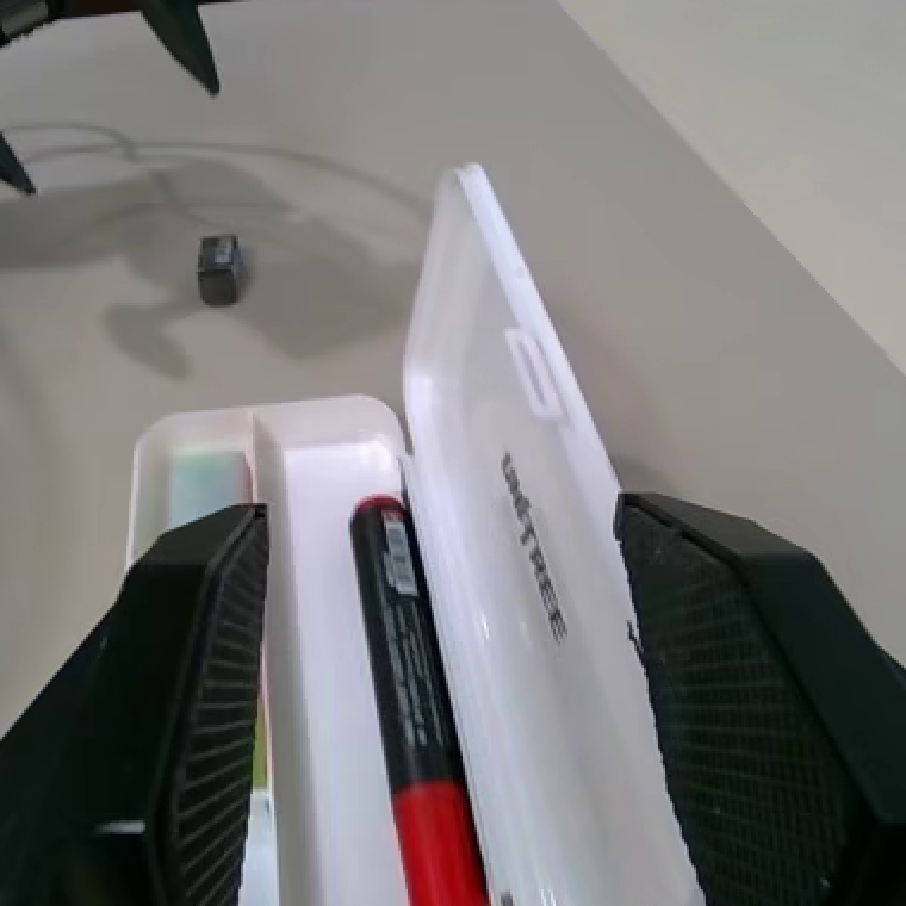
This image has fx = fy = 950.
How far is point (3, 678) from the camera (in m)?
0.25
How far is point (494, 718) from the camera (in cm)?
21.8
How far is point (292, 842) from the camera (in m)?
0.22
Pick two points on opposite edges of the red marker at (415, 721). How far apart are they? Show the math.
True span: about 1.7 cm
Edge pixels: (382, 727), (450, 715)
Span in the image = sqrt((450 - 382)^2 + (727 - 715)^2) = 69 px
